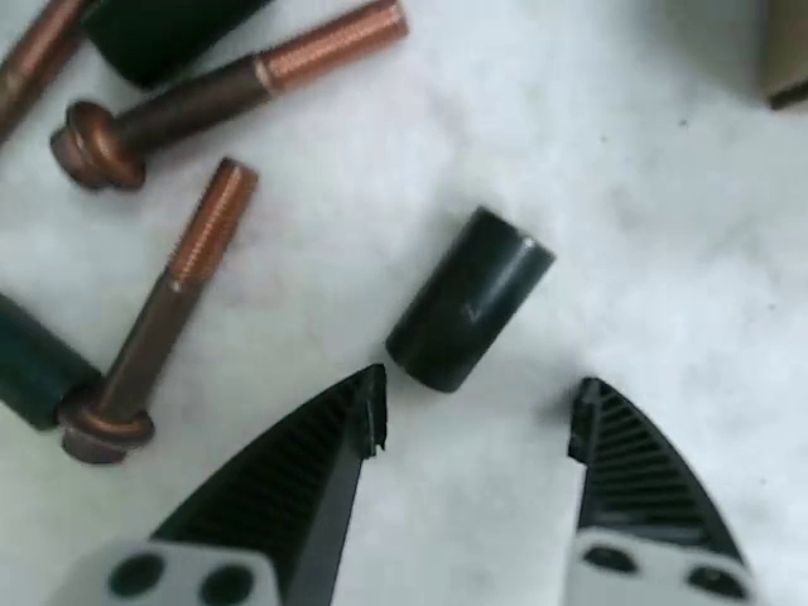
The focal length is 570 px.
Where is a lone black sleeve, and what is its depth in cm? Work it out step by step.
Position in the image: (469, 298)
Edge pixels: (415, 378), (518, 230)
Span in the image = √((518 - 415)² + (378 - 230)²) = 180 px
Real span ≈ 3.8 cm
Distance from the camera = focal length × real span / span in the image = 570 × 3.8 / 180 = 12.0 cm
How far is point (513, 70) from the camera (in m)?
0.117
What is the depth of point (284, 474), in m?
0.097
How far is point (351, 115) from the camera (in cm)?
12.3
